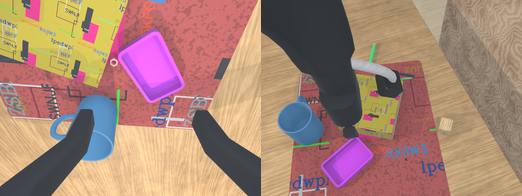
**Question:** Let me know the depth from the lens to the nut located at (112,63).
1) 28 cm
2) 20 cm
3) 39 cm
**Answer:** 1

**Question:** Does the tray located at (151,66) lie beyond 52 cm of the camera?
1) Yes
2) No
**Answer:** 2

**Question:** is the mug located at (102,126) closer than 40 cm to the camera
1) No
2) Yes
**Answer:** 2

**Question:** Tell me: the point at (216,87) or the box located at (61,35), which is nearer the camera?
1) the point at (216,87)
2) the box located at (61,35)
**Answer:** 2

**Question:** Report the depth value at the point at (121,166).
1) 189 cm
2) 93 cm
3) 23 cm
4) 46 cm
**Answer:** 4

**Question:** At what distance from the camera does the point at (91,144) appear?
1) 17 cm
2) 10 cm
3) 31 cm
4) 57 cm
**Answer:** 3

